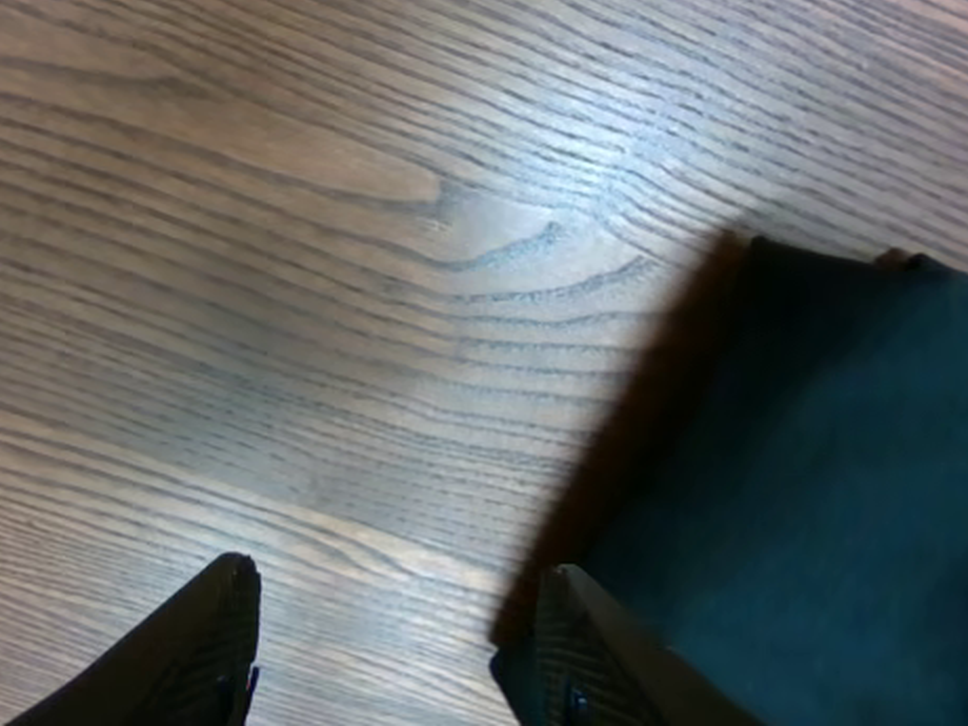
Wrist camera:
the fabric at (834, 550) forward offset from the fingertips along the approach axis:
3 in.
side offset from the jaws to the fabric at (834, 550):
5 in right.
